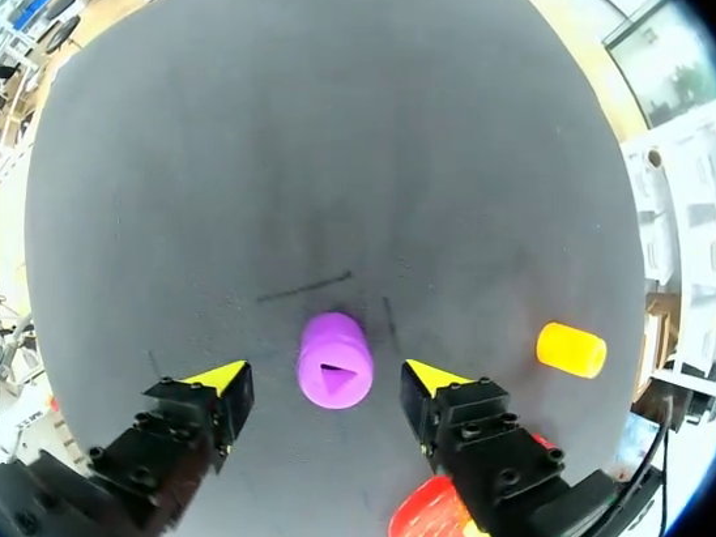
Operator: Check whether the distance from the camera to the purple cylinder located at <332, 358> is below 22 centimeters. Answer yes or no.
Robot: Yes.
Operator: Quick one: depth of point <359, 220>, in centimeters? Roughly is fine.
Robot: Approximately 15 centimeters.
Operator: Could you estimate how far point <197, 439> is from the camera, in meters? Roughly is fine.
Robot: Approximately 0.06 meters.
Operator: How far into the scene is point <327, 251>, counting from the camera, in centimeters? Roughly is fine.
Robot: Approximately 15 centimeters.
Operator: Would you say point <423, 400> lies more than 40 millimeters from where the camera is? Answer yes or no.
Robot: Yes.
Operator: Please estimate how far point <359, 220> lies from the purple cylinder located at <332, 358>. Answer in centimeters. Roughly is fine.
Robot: Approximately 8 centimeters.
